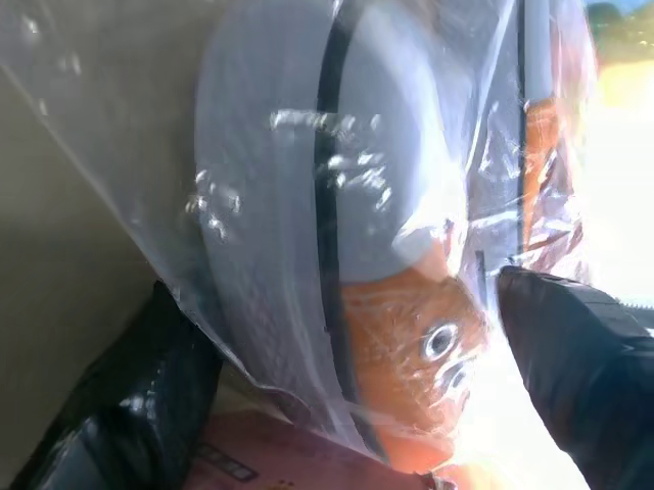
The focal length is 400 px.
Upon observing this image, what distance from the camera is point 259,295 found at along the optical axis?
0.225 feet

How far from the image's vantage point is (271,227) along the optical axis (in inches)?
2.53

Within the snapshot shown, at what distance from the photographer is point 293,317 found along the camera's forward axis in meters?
0.070

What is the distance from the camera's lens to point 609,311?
6.9 cm

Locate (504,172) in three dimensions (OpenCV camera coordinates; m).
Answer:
(0.049, -0.020, 0.108)

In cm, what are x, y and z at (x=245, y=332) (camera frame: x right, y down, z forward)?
(-1.4, 1.6, 7.2)

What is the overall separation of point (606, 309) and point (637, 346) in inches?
0.40

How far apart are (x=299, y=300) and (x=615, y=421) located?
5.3 cm

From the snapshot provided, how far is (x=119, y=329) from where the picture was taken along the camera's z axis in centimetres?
7.7

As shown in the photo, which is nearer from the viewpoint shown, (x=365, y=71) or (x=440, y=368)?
(x=365, y=71)

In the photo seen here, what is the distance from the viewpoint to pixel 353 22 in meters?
0.061

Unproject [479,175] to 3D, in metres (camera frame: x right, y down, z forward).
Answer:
(0.040, -0.018, 0.102)

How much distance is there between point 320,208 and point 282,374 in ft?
0.110

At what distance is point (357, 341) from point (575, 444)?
0.138ft

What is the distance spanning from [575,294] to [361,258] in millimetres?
43

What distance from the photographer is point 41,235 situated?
0.219 ft

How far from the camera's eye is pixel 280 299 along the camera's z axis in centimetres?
6.8

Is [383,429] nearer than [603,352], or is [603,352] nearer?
[603,352]

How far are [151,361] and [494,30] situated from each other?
0.343ft

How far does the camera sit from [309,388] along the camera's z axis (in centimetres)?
7.8

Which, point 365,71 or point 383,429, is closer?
point 365,71
